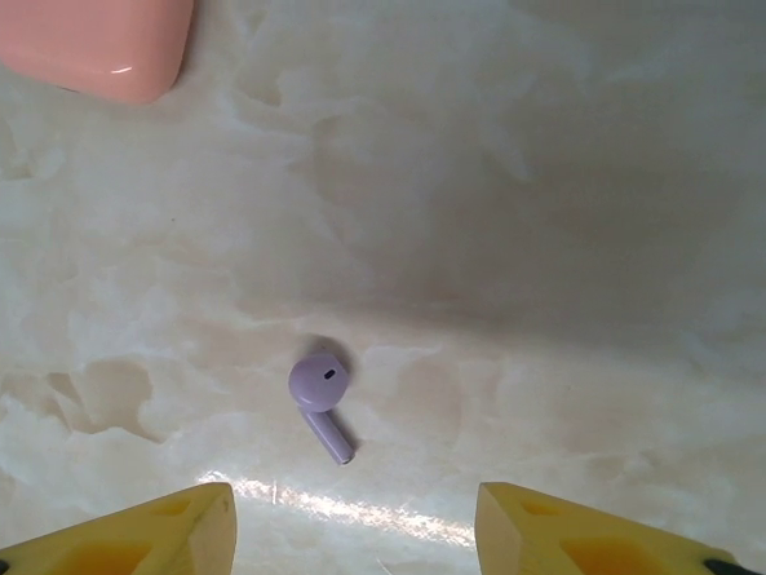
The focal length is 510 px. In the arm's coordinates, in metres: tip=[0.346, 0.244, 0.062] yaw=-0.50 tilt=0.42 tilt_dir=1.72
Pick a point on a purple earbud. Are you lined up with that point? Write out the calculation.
Purple earbud: at (320, 401)
Going straight down, the gripper lands at: (402, 418)
Offset right in the picture: about -0.022 m
Offset up in the picture: about 0.006 m
Picture right, in the arm's axes = (cos(yaw), sin(yaw)) = (cos(-0.50), sin(-0.50)) = (0.878, -0.479)
Picture up, in the arm's axes = (-sin(yaw), cos(yaw)) = (0.479, 0.878)
Move = offset right * picture right + offset up * picture up = -0.022 * (0.878, -0.479) + 0.006 * (0.479, 0.878) = (-0.016, 0.016) m
New position = tip + move = (0.346, 0.244) + (-0.016, 0.016) = (0.330, 0.260) m
Length of the move = sqrt((-0.016)^2 + 0.016^2) = 0.023 m
Lined up (within 0.02 m)? 0.023 >= 0.02, so no
